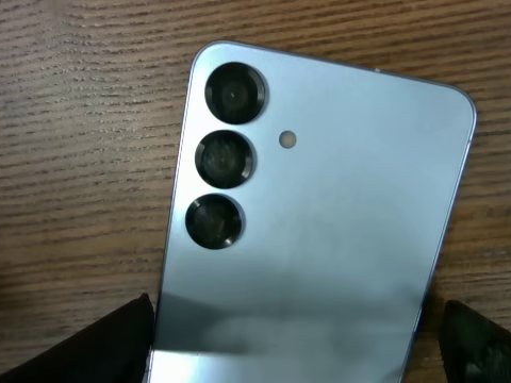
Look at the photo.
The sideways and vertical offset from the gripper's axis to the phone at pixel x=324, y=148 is 7 mm right and 45 mm up.
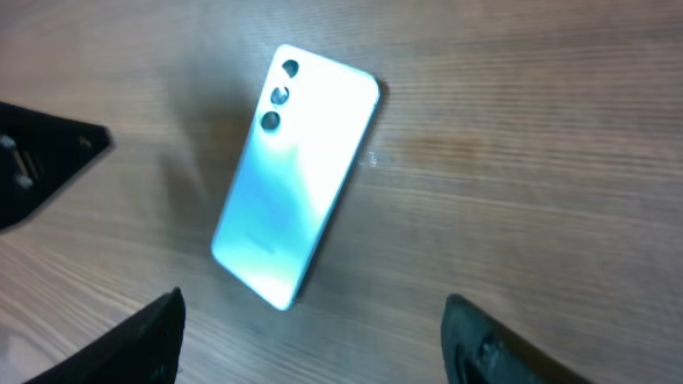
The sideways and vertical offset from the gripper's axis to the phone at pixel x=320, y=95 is 3 mm right and 23 mm up.
